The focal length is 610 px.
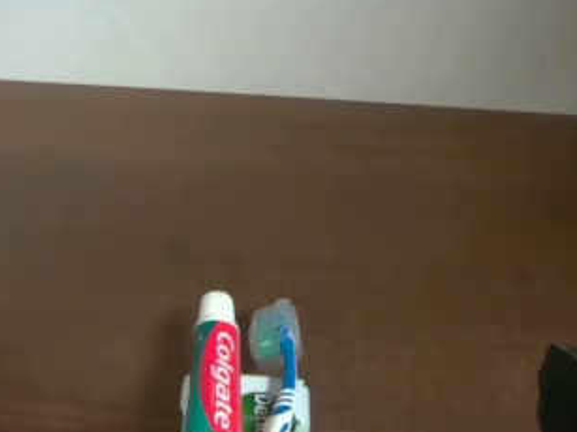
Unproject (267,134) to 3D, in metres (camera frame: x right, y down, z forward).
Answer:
(-0.020, -0.074, 0.553)

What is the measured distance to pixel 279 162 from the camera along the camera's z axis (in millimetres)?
511

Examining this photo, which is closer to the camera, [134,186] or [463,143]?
[134,186]

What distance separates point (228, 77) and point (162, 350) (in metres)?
0.355

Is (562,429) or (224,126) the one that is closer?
(562,429)

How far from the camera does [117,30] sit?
1.858ft

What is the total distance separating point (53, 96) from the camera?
0.562 meters

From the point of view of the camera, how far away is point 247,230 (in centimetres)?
42.5

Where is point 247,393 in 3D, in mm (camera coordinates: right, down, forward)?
(-19, 77, 274)

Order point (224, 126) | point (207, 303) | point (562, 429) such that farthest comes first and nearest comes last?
point (224, 126)
point (207, 303)
point (562, 429)

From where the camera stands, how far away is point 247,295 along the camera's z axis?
370 millimetres

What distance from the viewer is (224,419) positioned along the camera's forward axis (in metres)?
0.238

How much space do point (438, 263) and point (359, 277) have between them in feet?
0.193

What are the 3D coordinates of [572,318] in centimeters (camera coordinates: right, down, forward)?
(16.7, 6.0, 39.7)

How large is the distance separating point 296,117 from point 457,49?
17.6 cm

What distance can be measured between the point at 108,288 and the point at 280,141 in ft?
0.778

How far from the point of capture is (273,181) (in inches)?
19.04

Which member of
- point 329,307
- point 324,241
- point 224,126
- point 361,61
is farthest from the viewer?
point 361,61

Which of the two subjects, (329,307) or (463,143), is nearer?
(329,307)

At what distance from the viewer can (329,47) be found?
1.977 ft

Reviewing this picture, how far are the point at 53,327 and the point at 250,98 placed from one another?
352mm

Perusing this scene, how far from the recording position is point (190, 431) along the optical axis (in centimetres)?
23.6

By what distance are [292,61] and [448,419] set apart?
0.391 meters
